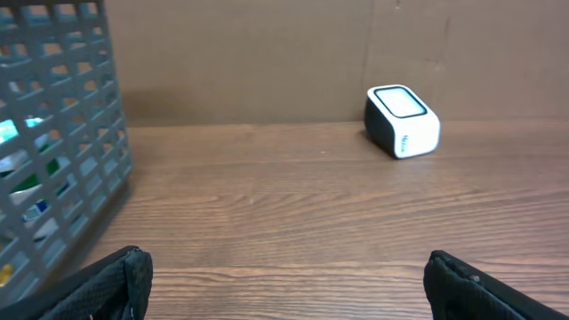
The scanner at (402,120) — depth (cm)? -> 46.4 cm
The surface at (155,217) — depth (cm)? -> 36.9 cm
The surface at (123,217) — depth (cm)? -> 37.0 cm
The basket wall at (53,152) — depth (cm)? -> 24.2 cm
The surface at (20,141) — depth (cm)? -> 20.9 cm
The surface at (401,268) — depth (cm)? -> 29.4 cm
